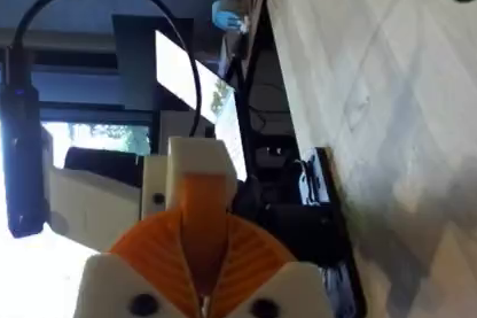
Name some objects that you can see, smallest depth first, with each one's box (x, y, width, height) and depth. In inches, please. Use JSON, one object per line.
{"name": "computer monitor", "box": [156, 31, 92, 149], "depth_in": 40.5}
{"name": "light blue object", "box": [212, 0, 36, 33], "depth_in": 56.2}

